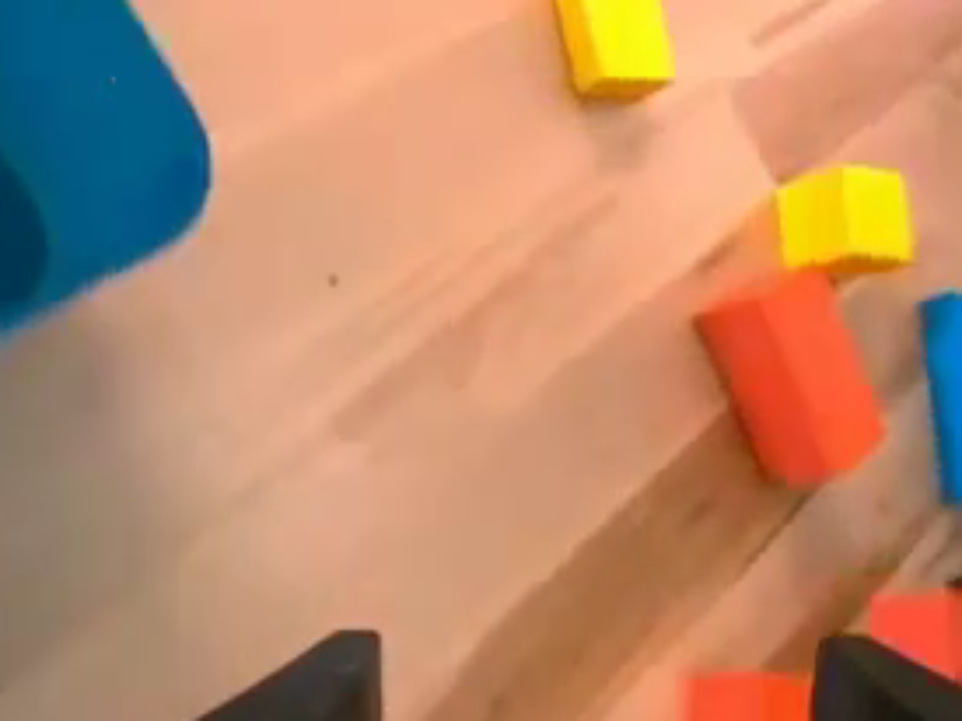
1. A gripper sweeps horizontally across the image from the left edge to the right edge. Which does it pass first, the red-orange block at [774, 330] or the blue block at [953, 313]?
The red-orange block
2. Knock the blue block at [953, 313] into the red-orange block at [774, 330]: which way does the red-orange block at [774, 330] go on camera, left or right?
Left
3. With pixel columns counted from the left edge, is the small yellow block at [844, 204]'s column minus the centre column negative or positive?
Positive
